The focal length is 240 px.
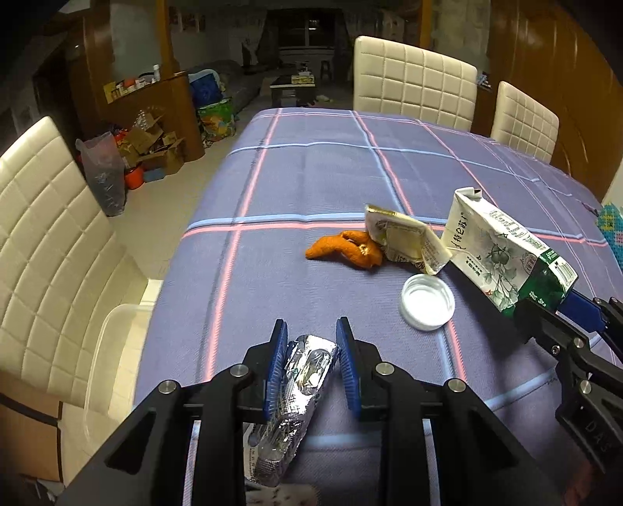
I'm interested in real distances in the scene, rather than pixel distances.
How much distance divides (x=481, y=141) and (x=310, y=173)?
47.8 centimetres

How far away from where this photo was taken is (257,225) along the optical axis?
0.205 metres

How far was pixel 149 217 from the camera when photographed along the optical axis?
1.431 m

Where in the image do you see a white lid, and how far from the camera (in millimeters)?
(428, 302), 155 millimeters

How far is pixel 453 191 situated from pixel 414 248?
16.0 cm

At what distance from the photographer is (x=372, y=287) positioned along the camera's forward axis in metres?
0.166

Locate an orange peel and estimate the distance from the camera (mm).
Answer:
[347, 253], 170 mm

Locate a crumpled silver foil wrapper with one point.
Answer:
[300,382]

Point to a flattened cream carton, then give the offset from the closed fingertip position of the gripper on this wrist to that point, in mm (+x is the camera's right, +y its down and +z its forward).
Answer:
[405, 238], offset (66, -53, 26)

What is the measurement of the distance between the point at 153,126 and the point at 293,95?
1.846 meters

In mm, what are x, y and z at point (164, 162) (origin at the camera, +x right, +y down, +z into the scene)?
(-1301, -899, 1676)

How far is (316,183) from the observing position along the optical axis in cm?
24.6

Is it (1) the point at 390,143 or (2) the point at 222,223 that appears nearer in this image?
(2) the point at 222,223

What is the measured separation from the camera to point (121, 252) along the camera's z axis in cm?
41.7

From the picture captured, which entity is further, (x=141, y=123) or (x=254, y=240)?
(x=141, y=123)

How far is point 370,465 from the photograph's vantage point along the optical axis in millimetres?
93

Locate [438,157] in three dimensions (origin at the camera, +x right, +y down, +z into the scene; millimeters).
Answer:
(198, -167, 310)

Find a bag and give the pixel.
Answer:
(105, 175)

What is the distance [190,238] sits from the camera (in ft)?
0.656

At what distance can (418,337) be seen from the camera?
142mm

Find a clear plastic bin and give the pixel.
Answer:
(113,350)

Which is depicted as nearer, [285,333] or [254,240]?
[285,333]

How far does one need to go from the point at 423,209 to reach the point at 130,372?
624mm
